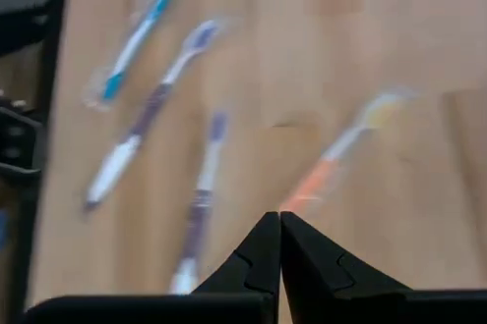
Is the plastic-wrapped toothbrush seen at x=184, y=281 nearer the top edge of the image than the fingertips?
no

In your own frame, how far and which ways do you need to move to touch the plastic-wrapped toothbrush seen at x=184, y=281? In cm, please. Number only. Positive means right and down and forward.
-6.1, 9.8, 9.3

